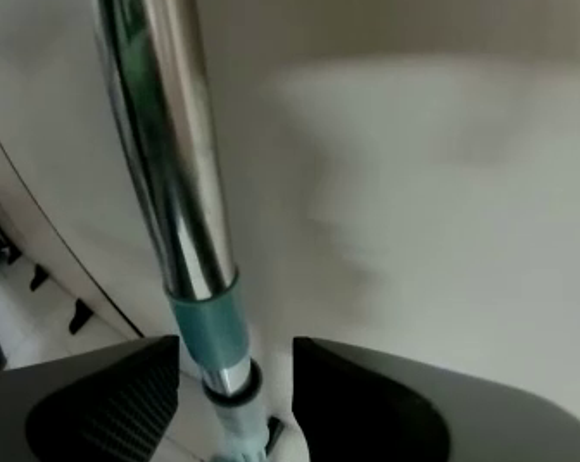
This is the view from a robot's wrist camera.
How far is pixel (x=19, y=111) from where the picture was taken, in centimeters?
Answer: 16.5 centimeters
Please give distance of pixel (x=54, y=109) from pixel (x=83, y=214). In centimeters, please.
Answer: 14.7 centimeters
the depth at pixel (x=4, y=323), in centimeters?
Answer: 83.7 centimeters
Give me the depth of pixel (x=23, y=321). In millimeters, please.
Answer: 858 millimeters
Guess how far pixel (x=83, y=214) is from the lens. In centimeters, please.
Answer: 25.3 centimeters
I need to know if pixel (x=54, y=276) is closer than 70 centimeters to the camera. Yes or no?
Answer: no
